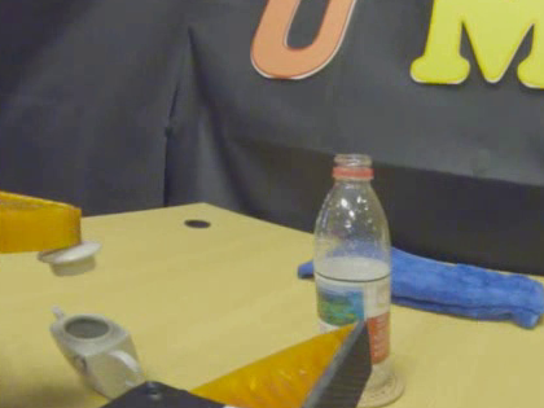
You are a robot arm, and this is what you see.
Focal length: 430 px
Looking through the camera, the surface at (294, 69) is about 91 centimetres away.
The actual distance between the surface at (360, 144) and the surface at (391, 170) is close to 9 centimetres.
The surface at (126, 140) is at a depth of 123 centimetres.
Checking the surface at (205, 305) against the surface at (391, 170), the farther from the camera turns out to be the surface at (391, 170).
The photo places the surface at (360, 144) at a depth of 78 centimetres.
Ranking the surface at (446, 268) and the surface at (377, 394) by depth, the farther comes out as the surface at (446, 268).
